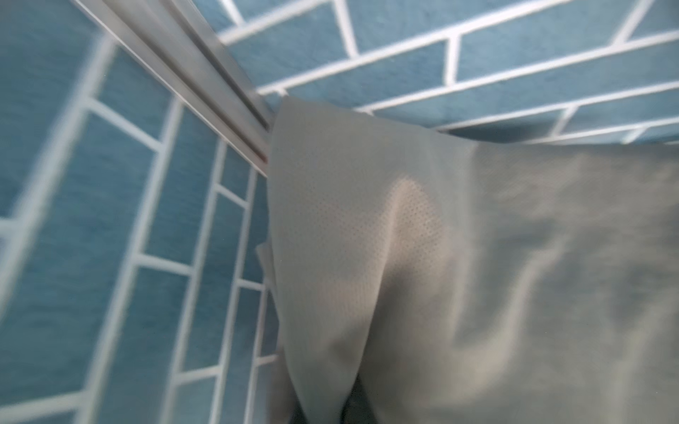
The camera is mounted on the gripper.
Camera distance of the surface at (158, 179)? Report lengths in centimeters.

15.9

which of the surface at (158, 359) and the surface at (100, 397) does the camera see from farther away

surface at (158, 359)

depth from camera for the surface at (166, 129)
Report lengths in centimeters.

16.4

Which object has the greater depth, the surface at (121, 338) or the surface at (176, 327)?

surface at (176, 327)

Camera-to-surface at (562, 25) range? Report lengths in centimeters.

14.6

